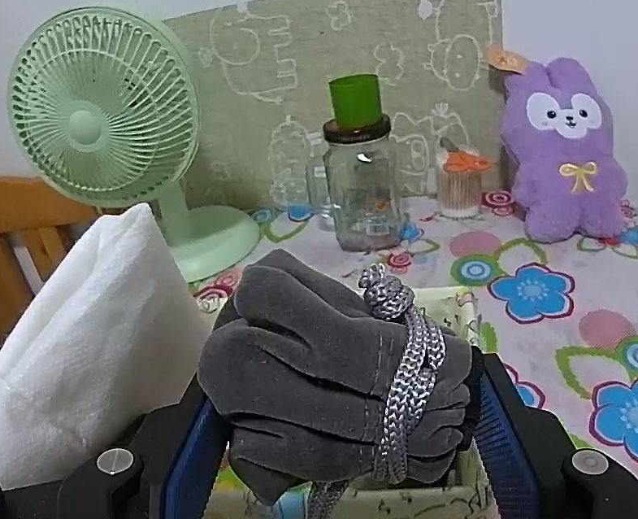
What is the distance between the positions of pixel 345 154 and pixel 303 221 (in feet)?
0.535

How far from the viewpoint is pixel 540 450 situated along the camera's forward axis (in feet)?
0.257

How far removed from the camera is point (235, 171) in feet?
2.266

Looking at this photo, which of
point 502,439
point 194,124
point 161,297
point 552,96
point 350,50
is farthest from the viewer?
point 350,50

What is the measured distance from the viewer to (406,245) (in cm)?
55.7

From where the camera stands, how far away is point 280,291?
10.0 centimetres

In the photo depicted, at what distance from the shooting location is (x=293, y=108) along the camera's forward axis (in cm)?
63.3

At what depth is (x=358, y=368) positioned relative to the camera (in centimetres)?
9.5

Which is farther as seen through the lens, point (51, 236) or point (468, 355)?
point (51, 236)

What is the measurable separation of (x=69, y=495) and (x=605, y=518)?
0.083m

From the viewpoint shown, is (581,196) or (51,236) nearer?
(581,196)

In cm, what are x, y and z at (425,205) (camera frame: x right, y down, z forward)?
(13.7, -6.9, 63.1)

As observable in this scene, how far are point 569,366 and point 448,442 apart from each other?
31.0cm

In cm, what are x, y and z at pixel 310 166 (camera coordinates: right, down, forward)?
(-1.3, -12.6, 67.1)

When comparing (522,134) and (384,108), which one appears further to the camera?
(384,108)

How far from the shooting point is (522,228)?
1.772 ft

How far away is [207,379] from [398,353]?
3.9 cm

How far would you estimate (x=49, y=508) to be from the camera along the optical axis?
69 mm

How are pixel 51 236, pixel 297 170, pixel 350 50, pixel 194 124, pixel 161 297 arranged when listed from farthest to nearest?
pixel 51 236 → pixel 297 170 → pixel 350 50 → pixel 194 124 → pixel 161 297

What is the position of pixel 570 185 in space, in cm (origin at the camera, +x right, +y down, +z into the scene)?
(26.5, -7.6, 47.9)

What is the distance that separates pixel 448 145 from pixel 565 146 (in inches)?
5.85

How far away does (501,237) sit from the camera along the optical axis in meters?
0.533

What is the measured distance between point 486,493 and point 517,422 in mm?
122
